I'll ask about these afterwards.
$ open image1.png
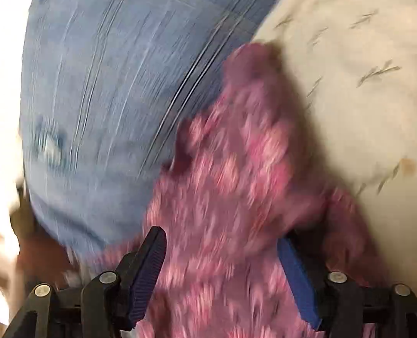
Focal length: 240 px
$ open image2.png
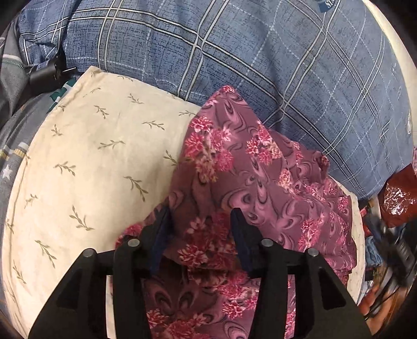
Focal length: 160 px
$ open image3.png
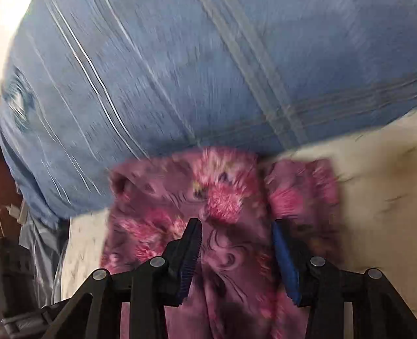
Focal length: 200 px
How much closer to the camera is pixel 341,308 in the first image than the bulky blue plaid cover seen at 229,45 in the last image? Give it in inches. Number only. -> 3.2
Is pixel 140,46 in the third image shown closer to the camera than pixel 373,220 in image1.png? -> No.
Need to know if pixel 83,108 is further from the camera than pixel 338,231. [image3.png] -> Yes.
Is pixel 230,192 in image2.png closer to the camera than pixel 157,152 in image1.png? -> Yes.
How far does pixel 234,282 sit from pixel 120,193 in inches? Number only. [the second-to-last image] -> 4.9
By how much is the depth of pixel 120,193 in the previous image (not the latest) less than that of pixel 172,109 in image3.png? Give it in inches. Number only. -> 2.3
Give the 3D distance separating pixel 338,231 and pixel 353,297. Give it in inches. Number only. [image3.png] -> 3.0
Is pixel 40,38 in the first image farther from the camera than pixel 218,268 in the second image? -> Yes.
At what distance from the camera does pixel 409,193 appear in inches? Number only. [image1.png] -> 2.7
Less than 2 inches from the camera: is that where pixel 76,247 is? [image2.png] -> No.
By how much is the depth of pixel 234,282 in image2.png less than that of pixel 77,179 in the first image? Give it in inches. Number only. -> 14.8
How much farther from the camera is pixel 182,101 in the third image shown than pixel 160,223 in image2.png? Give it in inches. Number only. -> 3.4
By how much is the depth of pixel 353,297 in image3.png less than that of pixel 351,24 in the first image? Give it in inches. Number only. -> 2.2
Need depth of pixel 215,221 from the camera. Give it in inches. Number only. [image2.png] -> 4.7
